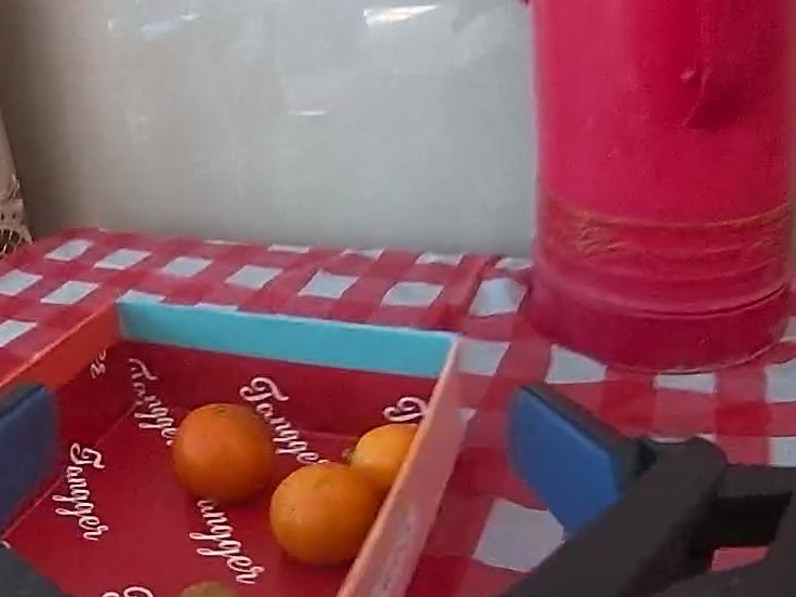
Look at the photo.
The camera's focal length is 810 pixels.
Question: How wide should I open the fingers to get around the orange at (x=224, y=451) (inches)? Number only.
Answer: 1.6

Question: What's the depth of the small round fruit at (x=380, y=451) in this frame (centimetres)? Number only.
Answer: 28.9

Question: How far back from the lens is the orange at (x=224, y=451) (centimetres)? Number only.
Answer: 30.6

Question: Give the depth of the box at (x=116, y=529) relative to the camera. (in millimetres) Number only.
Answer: 306

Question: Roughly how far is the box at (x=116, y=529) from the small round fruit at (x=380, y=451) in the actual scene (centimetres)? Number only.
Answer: 11.3

